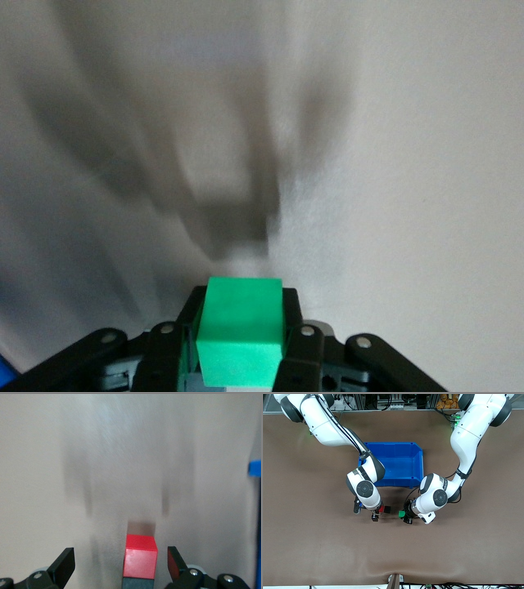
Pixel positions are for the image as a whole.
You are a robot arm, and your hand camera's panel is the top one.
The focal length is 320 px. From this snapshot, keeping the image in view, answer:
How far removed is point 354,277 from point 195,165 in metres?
0.12

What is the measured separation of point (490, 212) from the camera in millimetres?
179

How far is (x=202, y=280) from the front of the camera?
0.680 feet

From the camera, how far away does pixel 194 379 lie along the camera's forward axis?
172 mm

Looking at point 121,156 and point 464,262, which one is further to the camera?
point 464,262

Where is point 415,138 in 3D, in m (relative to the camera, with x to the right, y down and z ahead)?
(0.074, -0.030, 0.155)

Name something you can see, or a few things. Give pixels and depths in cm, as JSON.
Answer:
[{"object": "green cube", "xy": [241, 330], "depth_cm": 12.8}]

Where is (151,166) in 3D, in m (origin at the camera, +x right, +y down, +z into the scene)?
(-0.058, -0.017, 0.162)

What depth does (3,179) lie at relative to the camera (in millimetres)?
166

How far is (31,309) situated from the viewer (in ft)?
0.73

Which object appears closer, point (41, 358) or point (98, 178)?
point (98, 178)

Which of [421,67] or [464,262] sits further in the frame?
[464,262]

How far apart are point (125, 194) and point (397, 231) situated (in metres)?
0.15

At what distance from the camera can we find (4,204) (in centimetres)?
17.5

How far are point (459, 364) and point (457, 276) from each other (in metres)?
0.11

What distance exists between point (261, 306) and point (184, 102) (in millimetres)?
98

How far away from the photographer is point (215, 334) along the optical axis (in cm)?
12.6

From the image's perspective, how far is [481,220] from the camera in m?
0.18
